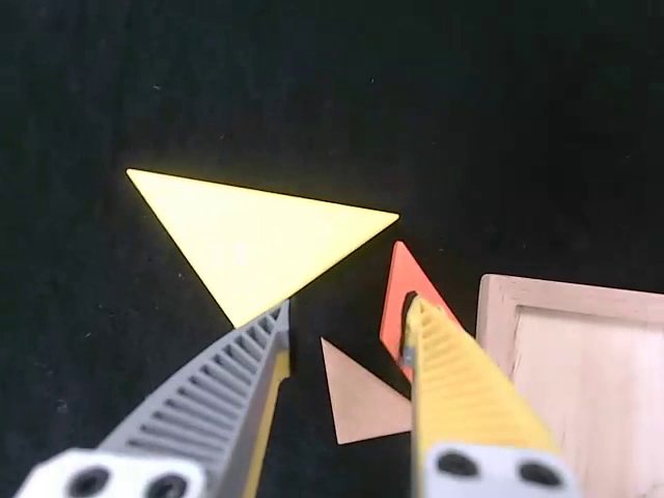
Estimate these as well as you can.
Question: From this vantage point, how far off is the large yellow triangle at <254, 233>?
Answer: 17.0 centimetres

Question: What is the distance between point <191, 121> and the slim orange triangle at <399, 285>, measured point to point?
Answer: 9.6 centimetres

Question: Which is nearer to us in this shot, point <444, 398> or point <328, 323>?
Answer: point <444, 398>

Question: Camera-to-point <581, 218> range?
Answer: 17.3 centimetres

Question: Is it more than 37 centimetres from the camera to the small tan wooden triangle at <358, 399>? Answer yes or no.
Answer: no

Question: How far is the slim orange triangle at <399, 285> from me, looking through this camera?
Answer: 16.9 centimetres

